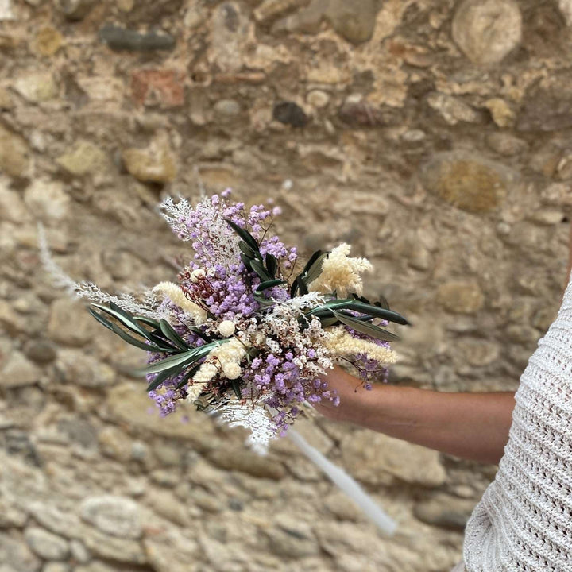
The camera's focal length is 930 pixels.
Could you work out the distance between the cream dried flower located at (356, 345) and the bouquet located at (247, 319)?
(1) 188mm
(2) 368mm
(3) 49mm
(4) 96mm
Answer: 4
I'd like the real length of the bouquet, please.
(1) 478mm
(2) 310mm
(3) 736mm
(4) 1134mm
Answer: 2
